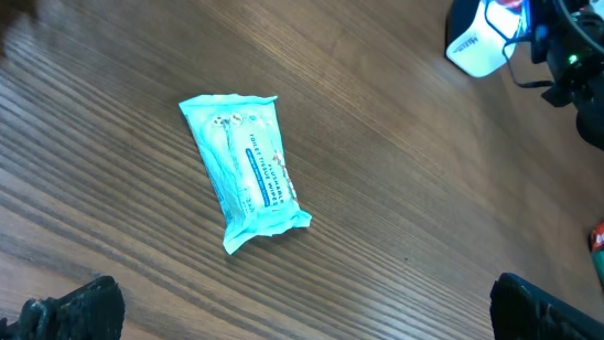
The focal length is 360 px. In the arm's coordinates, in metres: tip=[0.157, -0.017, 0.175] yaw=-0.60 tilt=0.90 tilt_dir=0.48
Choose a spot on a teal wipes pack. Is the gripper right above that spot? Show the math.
Teal wipes pack: at (233, 119)
Spot straight below the gripper: (165, 285)
Error right in the image ≈ 0.031 m
Error up in the image ≈ 0.127 m
Image right, in the arm's axes = (cos(yaw), sin(yaw)) = (cos(-0.60), sin(-0.60)) = (0.825, -0.565)
Image up, in the arm's axes = (-sin(yaw), cos(yaw)) = (0.565, 0.825)
Move = error right * image right + error up * image up = 0.031 * (0.825, -0.565) + 0.127 * (0.565, 0.825) = (0.097, 0.087) m
Target = tip + move = (0.157, -0.017) + (0.097, 0.087) = (0.254, 0.070) m
Distance to move = sqrt(0.097^2 + 0.087^2) = 0.130 m
Lined up (within 0.02 m)? 0.130 >= 0.02, so no
